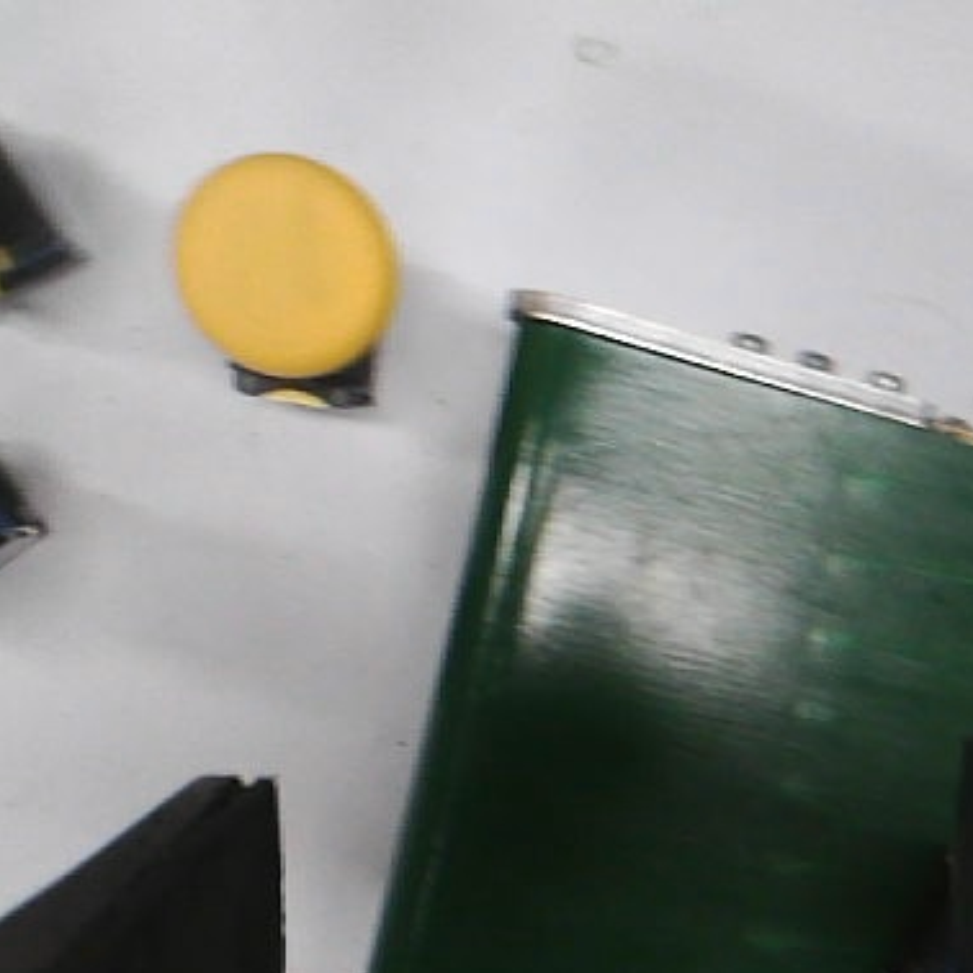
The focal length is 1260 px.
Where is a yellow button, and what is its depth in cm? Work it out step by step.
Location: (287, 263)
Opposite edges: (285, 155), (285, 377)
Apparent size = 377 − 155 = 222 px
Real size ≈ 3.9 cm
Depth = focal length × real size ÷ apparent size = 1260 × 3.9 ÷ 222 = 22.1 cm
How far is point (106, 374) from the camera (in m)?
0.29
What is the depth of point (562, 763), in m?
0.24
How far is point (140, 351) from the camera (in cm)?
29.0
